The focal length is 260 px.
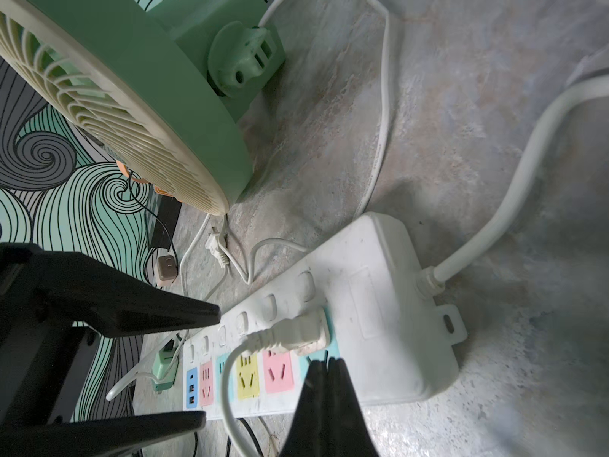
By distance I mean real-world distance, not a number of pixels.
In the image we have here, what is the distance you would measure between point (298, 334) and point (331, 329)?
0.017m

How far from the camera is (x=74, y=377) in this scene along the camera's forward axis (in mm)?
160

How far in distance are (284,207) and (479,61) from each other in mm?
168

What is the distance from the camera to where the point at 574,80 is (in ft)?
0.298

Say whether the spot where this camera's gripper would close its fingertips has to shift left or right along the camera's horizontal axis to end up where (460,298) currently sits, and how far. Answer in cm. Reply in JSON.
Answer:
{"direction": "right", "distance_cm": 6.5}

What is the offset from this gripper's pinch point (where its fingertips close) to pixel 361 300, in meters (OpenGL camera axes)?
(0.020, 0.018, -0.025)

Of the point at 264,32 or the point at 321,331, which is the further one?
the point at 264,32

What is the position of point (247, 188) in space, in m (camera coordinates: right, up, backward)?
(-0.065, 0.044, -0.304)

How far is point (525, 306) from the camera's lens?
96mm

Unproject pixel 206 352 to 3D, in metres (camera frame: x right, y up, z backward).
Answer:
(-0.094, -0.112, -0.257)

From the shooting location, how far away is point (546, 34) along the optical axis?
0.325 ft

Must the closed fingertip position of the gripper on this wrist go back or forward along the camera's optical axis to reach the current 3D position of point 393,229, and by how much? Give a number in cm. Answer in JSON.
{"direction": "forward", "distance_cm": 2.6}

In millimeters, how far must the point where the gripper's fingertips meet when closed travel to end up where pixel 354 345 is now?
31

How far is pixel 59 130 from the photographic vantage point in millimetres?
599

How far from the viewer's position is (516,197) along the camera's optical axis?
0.312 ft

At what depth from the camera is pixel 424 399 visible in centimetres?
9.6

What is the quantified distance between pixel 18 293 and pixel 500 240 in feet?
0.729

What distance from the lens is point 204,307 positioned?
174mm

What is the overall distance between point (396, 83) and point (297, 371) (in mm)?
177

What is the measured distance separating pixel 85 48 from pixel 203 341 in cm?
23.2

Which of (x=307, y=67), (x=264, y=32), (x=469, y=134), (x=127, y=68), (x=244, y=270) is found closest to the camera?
(x=469, y=134)

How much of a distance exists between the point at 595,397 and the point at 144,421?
0.189 metres

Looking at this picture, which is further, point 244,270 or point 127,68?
point 244,270

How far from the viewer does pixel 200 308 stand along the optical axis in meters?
0.172

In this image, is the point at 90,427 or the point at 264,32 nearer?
the point at 90,427

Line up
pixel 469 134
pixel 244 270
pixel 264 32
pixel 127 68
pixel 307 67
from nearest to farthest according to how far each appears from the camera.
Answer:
pixel 469 134
pixel 127 68
pixel 264 32
pixel 307 67
pixel 244 270

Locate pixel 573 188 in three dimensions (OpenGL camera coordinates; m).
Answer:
(0.100, 0.014, -0.088)
